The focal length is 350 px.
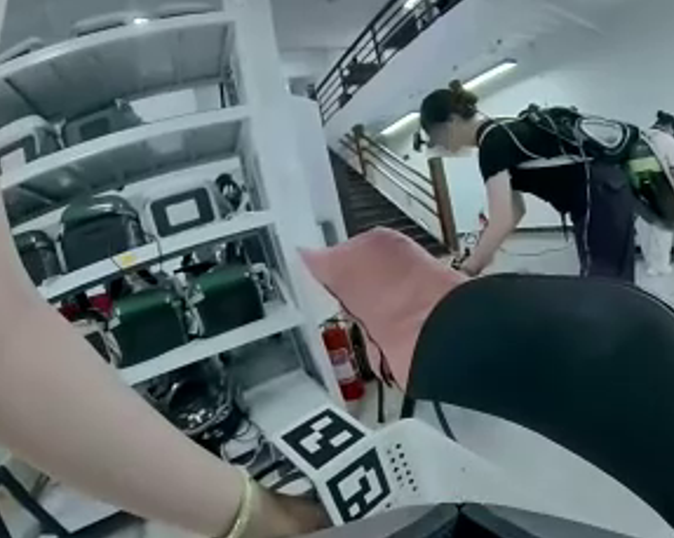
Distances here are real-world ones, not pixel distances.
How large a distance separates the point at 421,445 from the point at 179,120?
1.404 metres

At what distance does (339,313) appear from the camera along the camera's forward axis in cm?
201.5

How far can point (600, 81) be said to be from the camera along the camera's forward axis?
10.075ft

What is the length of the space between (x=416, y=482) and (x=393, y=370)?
0.793 m

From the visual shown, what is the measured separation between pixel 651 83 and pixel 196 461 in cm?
440.9

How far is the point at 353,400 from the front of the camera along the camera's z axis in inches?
74.24

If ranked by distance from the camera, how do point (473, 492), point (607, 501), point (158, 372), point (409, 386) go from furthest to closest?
point (158, 372), point (607, 501), point (409, 386), point (473, 492)

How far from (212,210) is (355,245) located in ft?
2.455

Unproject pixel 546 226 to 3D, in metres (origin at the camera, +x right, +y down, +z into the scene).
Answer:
(2.743, -0.657, 4.239)

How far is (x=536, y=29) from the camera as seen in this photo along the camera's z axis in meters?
3.493

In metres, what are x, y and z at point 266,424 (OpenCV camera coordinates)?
(-0.345, 0.681, 1.571)

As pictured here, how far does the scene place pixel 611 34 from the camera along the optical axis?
9.188 feet

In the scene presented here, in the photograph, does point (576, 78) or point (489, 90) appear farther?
point (489, 90)

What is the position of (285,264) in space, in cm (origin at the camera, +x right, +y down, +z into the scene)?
(-26.1, -2.5, 188.3)

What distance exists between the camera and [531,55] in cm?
381.6

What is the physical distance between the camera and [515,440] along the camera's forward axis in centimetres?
113.0

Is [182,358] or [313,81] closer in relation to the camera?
[182,358]

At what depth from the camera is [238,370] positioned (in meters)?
2.157

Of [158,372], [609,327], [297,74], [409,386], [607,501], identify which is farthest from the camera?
[297,74]

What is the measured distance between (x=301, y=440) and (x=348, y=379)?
1687mm

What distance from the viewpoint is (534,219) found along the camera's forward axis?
14.451ft

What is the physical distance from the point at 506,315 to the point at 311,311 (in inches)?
50.68

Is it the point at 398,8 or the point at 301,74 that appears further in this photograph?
the point at 301,74
